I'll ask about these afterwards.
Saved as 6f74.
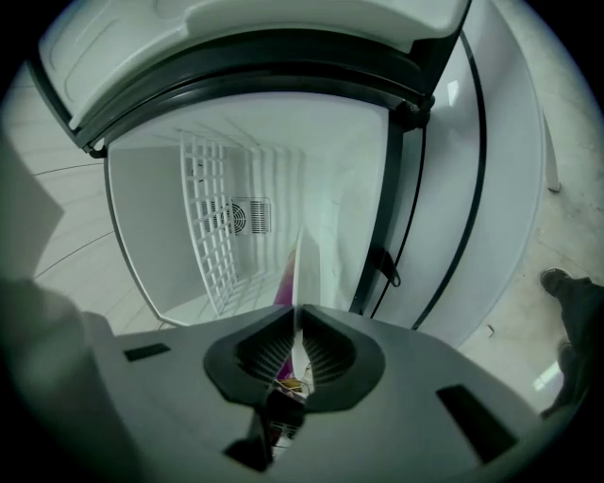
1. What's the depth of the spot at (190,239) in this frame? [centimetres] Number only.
33
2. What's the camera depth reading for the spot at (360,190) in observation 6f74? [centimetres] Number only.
18
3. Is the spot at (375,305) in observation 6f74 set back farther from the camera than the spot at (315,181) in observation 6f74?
no
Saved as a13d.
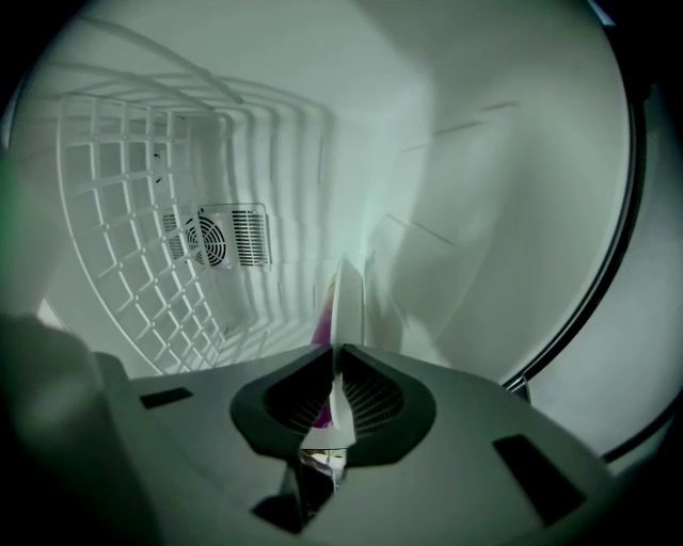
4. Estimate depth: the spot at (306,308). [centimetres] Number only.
29
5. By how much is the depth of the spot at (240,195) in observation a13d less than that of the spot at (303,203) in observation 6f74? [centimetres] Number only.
17
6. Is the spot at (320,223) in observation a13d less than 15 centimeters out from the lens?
no
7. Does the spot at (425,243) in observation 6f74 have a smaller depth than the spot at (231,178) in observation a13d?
yes
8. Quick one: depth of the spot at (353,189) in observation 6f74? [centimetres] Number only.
20
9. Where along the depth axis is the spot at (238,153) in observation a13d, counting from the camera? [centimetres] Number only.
15
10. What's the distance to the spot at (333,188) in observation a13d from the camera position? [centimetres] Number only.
19
